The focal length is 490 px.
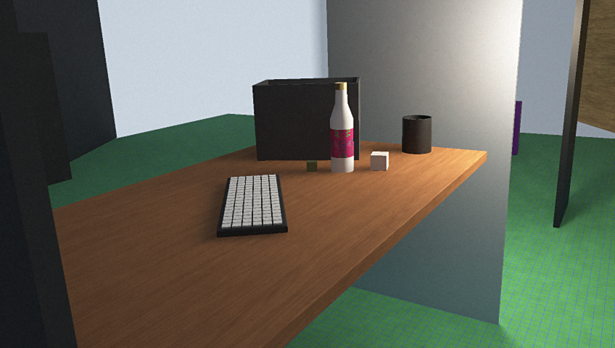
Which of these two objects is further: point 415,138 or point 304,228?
point 415,138

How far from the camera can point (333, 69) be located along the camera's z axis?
2.029 metres

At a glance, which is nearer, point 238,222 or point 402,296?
point 238,222

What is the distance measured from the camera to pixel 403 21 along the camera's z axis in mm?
1824

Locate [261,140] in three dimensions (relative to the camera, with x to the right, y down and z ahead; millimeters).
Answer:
(-134, -98, 1435)

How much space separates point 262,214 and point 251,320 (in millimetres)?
357

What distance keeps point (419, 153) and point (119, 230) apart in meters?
0.876

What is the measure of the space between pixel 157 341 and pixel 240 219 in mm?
366

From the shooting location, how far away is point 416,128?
1.437 meters

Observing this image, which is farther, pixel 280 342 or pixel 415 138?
pixel 415 138

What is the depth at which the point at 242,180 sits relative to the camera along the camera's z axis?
1.191 meters

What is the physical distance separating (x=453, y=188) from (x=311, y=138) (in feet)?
1.409

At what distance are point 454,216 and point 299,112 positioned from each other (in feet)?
2.786

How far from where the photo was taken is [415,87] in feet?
6.103

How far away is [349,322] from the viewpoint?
1970 millimetres

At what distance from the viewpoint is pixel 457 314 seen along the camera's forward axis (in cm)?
200.1

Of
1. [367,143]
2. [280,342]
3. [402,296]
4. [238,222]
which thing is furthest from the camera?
[402,296]

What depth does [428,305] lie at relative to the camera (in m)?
2.062

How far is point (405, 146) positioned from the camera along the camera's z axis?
147.3 cm

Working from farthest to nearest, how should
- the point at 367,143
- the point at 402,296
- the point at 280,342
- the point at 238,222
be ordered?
1. the point at 402,296
2. the point at 367,143
3. the point at 238,222
4. the point at 280,342

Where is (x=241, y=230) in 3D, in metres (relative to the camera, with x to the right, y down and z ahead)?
(-0.120, 0.104, 0.897)

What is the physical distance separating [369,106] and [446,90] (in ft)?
1.043

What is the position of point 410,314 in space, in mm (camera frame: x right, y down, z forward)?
(423, 575, 2015)
